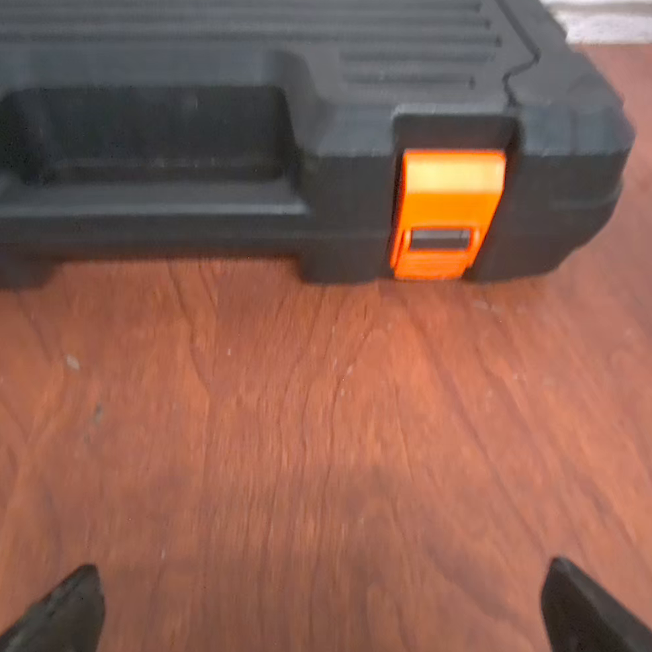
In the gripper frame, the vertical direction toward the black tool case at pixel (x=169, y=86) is up.
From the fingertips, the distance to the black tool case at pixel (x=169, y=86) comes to 7in.
